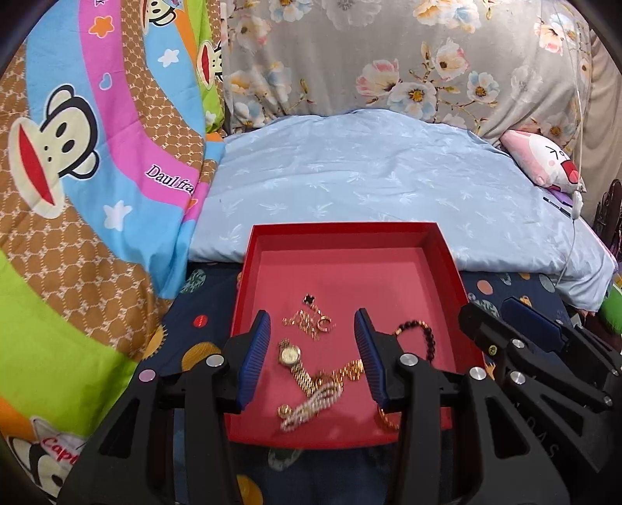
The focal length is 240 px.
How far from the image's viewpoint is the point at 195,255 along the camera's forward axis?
0.339 metres

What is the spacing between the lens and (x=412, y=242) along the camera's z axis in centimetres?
31.0

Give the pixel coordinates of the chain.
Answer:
(301, 321)

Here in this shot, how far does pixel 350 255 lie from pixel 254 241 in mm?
125

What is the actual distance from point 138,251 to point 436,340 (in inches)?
16.03

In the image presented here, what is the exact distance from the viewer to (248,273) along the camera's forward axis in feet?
0.864

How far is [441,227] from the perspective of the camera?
35.7 cm

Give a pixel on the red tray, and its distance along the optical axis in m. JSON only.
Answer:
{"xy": [342, 231], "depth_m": 0.298}

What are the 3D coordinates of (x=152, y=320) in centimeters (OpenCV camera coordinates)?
(-21.7, 9.3, 26.6)

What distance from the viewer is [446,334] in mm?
235

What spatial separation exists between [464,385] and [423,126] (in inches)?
40.44

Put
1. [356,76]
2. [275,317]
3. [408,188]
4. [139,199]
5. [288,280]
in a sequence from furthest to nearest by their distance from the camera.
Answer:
[356,76] > [408,188] > [139,199] > [288,280] > [275,317]

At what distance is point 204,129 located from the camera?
1.705 ft

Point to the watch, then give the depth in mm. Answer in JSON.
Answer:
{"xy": [290, 354], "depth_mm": 223}

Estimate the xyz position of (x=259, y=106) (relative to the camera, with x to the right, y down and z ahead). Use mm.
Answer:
(-228, -642, 894)

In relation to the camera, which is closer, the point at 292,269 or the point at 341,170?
the point at 292,269

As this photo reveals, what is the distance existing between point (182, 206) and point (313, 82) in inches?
30.64

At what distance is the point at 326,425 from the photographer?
0.183 metres

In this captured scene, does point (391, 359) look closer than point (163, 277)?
Yes

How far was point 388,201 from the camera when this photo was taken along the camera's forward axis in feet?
1.370
